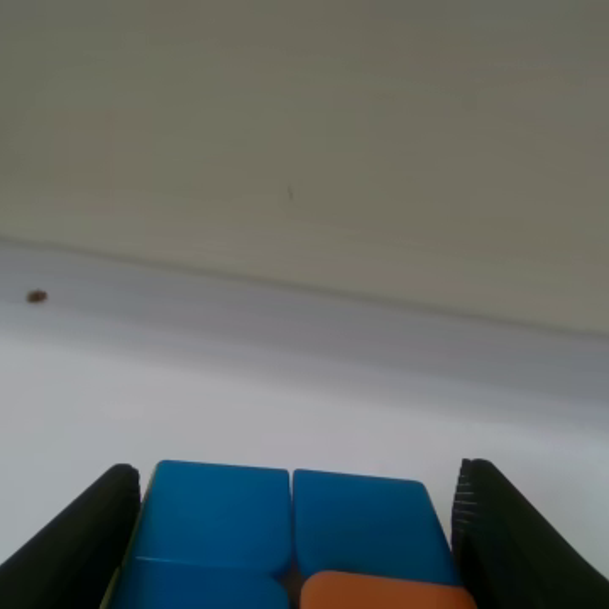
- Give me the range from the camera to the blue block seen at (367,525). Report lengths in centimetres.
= 8.7
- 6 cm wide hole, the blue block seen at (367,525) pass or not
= Yes.
